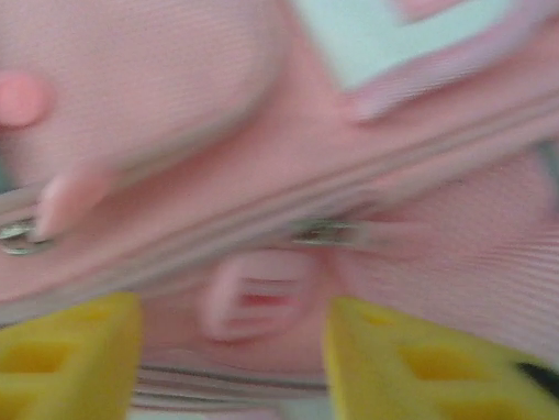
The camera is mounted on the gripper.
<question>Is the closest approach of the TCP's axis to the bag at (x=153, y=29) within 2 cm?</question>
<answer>No.</answer>
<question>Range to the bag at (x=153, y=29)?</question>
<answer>13.2 cm.</answer>
